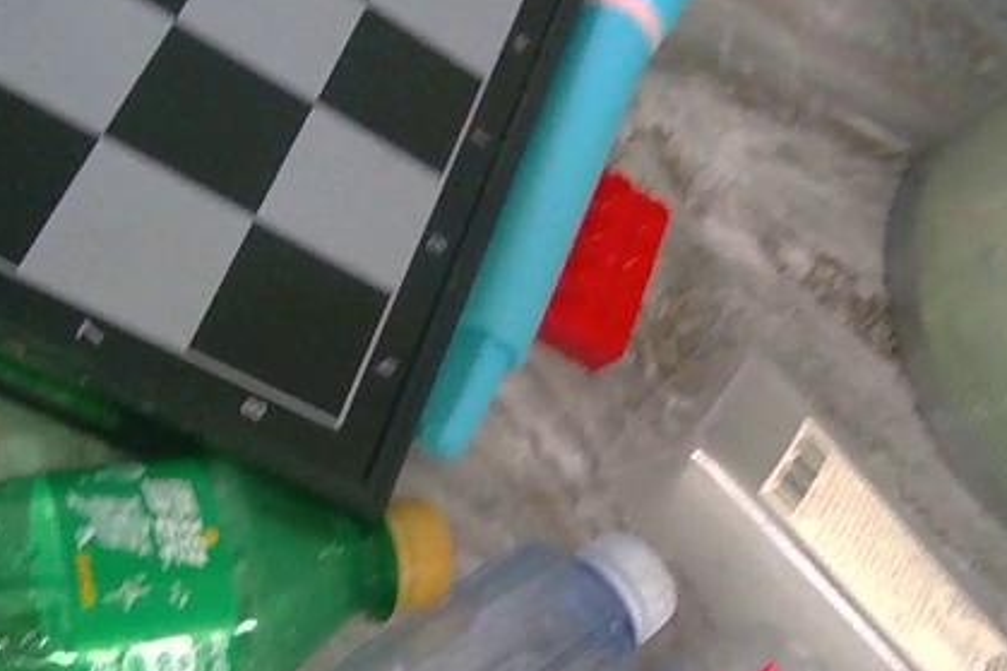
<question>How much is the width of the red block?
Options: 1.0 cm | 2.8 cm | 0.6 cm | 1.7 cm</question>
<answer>2.8 cm</answer>
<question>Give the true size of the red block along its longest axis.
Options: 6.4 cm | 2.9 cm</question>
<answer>6.4 cm</answer>
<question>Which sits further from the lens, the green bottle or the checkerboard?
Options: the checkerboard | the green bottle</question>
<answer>the checkerboard</answer>
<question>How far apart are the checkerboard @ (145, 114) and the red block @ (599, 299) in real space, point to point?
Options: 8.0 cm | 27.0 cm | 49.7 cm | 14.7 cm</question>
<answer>14.7 cm</answer>
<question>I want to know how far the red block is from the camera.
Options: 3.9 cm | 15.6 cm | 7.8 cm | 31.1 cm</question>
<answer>31.1 cm</answer>
